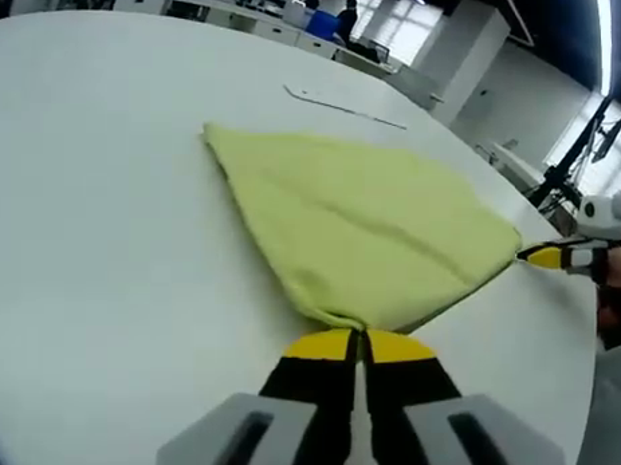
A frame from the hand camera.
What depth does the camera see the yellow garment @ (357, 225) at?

19.9 cm

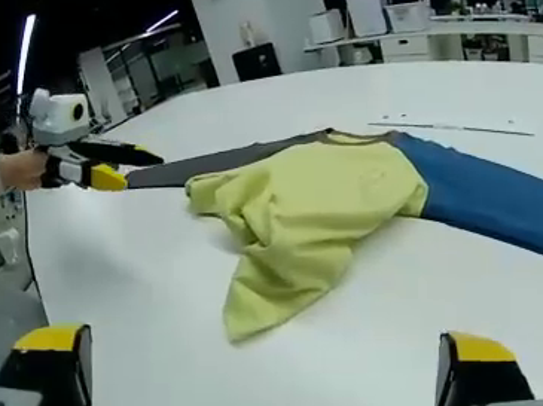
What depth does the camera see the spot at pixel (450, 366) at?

7.6 cm

